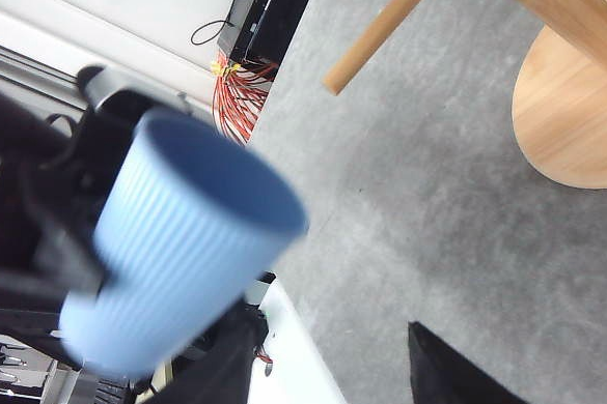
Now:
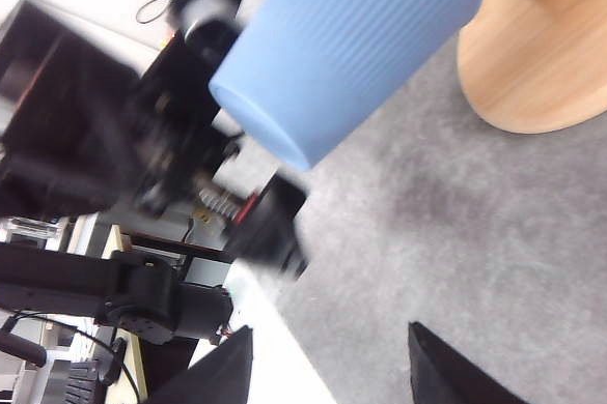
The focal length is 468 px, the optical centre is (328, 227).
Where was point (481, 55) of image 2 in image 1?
[537, 107]
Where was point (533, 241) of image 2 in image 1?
[583, 299]
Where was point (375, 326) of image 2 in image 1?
hidden
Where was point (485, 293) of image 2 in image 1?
[529, 346]
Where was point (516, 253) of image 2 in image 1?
[564, 309]
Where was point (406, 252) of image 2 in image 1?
[448, 294]
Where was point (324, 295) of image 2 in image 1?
[361, 329]
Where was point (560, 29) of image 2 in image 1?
out of view
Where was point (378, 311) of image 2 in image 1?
hidden
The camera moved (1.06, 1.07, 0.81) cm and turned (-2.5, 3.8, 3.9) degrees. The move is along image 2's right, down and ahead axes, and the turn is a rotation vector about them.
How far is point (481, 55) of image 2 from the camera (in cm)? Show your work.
In image 1: (537, 107)
Lens distortion: small
Corrected for the turn = (537, 107) rotated by (2.5, -3.8, -3.9) degrees = (494, 76)
Parallax in y = 76 - 55 = 21 px
Pixels from centre = 76 - 227 = -151 px
Depth = (focal length * move down - pixels from centre * move ahead) / parallax = (468 * 1.07 - (-151) * 0.81) / 21 = (500.76 - (-122.31)) / 21 = 623.07 / 21 = 29.7 cm
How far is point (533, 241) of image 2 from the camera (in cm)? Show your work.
In image 1: (583, 299)
Lens distortion: small
Corrected for the turn = (583, 299) rotated by (2.5, -3.8, -3.9) degrees = (546, 260)
Parallax in y = 260 - 241 = 19 px
Pixels from centre = 260 - 227 = 33 px
Depth = (focal length * move down - pixels from centre * move ahead) / parallax = (468 * 1.07 - 33 * 0.81) / 19 = (500.76 - 26.73) / 19 = 474.03 / 19 = 24.9 cm
